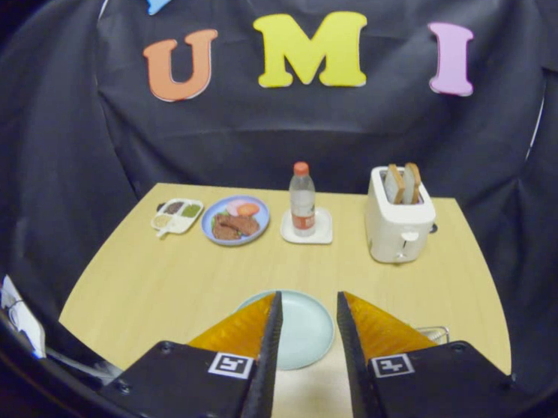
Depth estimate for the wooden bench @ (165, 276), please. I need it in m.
about 0.566 m

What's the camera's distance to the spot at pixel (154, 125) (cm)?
about 85.2 cm

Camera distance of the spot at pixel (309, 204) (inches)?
about 22.1 in

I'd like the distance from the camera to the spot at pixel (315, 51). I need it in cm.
about 57.4 cm

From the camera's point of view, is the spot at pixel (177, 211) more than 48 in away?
nope

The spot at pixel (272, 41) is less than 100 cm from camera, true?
yep

